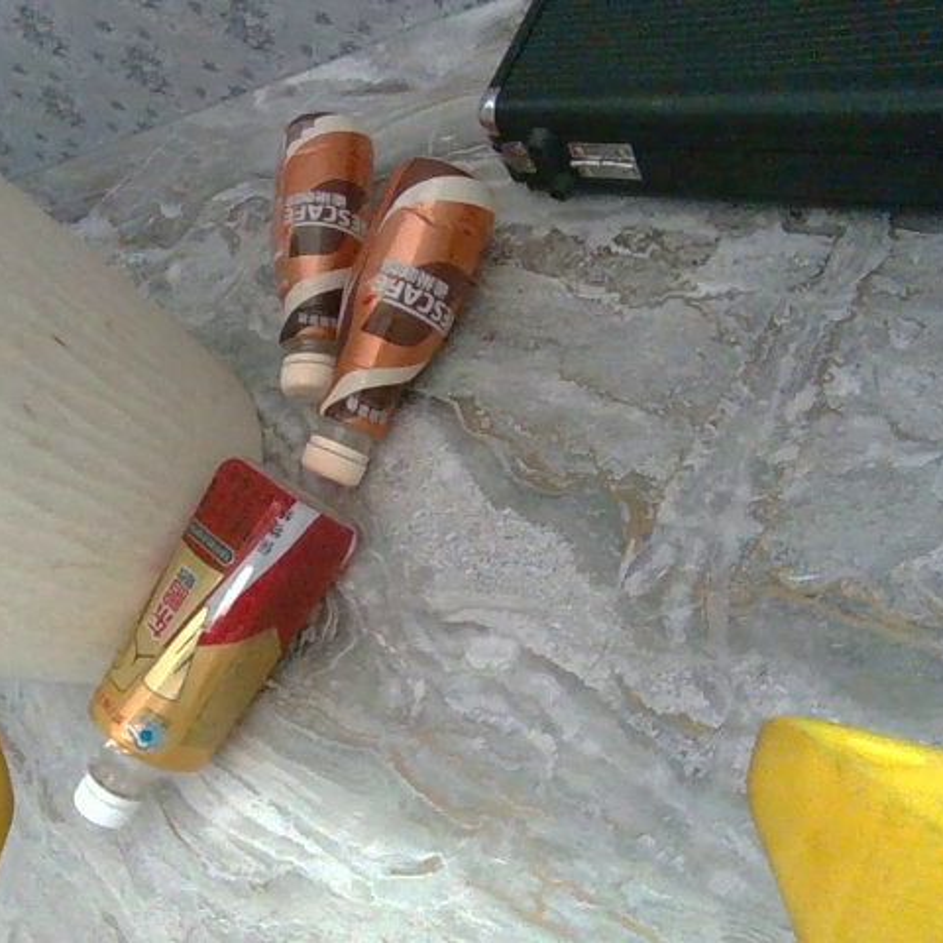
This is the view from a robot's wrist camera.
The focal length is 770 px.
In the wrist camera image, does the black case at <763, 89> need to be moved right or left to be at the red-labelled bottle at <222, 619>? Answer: left
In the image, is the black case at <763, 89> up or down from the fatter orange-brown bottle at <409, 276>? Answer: up
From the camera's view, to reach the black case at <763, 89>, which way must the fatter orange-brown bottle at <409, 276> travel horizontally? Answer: right
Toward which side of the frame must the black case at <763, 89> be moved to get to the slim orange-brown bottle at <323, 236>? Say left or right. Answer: left
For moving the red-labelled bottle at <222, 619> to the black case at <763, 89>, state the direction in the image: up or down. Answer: up
